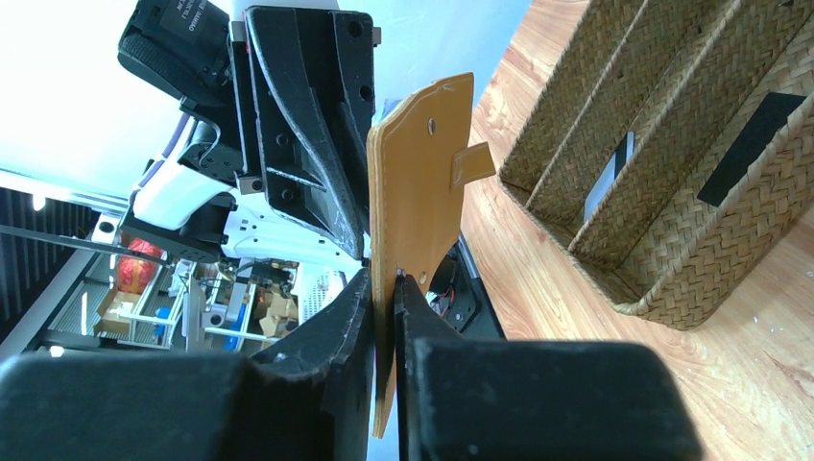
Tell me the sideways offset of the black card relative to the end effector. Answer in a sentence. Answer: The lateral offset of the black card from the gripper fingertips is 255 mm to the right.
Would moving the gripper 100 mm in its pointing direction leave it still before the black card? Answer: Yes.
